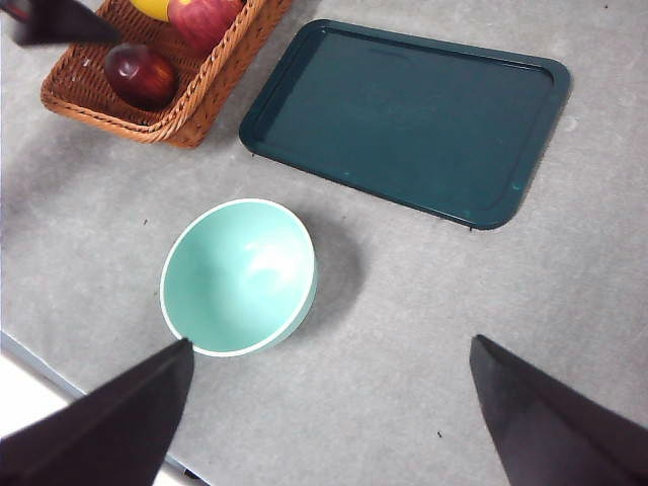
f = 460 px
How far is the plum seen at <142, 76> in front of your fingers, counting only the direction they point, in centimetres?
approx. 37.4 cm
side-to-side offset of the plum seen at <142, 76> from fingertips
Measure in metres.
left: 0.186 m
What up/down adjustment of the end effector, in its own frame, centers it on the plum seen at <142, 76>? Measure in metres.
up: 0.060 m
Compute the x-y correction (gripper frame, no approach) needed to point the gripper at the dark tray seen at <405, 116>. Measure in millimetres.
right: 65 mm, up: 28 mm
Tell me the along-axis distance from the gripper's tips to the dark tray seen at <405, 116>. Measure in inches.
approx. 12.4 in
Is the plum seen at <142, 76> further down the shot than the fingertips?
no
